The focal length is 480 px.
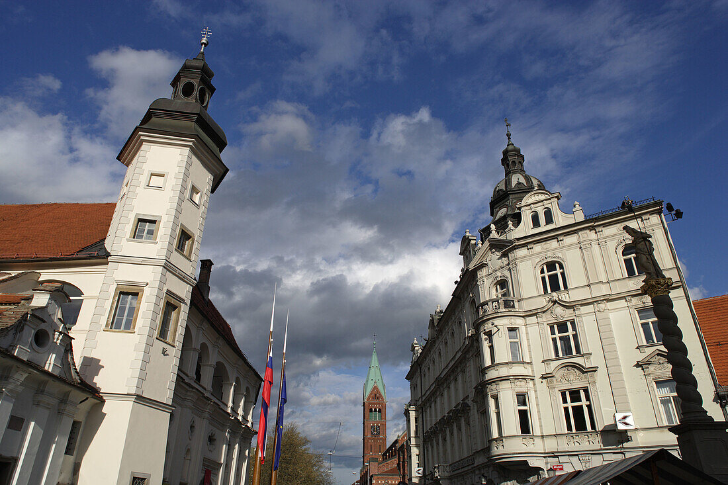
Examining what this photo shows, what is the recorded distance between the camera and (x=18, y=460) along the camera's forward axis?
13.6 metres

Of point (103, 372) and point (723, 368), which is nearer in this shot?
point (103, 372)

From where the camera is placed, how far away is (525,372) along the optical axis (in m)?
26.5

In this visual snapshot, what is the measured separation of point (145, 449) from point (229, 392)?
16.7 metres

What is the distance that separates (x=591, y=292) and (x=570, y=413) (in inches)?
262

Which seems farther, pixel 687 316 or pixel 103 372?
pixel 687 316

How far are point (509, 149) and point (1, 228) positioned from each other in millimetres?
36962

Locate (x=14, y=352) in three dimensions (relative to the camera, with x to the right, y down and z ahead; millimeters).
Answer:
(-9849, 3099, 13406)

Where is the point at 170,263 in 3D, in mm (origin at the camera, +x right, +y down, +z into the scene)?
(-8516, 903, 20906)

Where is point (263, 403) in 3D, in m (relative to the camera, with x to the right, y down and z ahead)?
(-2.87, 4.61, 13.61)

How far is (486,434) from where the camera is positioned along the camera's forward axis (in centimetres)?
2830

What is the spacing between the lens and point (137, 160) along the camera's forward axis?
22.9 meters

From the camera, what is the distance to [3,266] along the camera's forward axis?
21031mm

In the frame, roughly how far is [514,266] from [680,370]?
16.1 m

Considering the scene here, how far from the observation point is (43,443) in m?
14.7

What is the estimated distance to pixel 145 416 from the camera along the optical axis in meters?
17.9

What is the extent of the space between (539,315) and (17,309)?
81.0 feet

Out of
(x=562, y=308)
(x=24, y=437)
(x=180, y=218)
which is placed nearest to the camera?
(x=24, y=437)

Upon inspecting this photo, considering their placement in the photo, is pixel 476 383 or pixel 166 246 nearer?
pixel 166 246

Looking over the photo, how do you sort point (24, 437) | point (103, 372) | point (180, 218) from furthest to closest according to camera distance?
point (180, 218) > point (103, 372) > point (24, 437)

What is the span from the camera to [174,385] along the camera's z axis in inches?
790

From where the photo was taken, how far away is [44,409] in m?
14.6

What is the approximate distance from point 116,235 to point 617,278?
25.4 m
